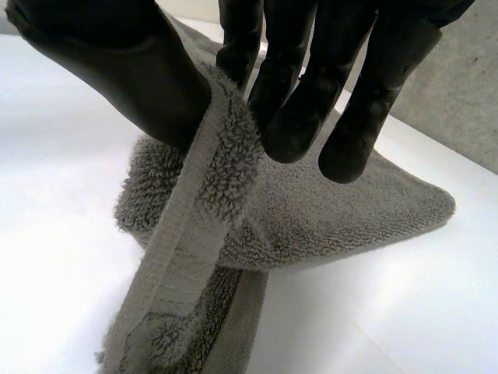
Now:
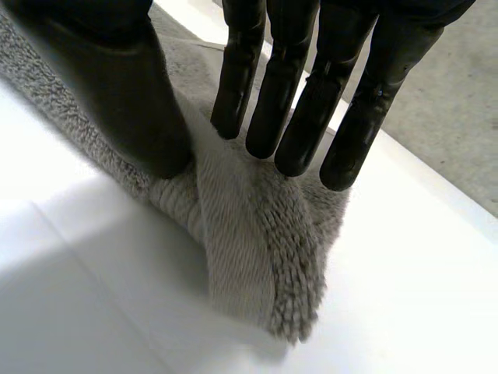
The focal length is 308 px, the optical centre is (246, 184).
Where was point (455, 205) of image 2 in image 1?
out of view
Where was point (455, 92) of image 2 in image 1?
out of view
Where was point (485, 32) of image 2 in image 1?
out of view
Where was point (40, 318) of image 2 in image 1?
out of view
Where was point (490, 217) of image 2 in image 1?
out of view
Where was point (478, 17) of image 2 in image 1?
out of view
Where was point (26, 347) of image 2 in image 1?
out of view
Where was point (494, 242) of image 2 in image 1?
out of view
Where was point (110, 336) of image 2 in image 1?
out of view
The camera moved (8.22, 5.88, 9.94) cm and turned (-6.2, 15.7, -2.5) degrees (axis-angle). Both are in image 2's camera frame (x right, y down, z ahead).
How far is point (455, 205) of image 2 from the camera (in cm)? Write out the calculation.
In image 1: out of view, so can't triangulate
Depth by eye ≈ 41.8 cm
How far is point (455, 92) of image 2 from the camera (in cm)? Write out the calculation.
In image 1: out of view, so can't triangulate
Depth by eye ≈ 47.5 cm
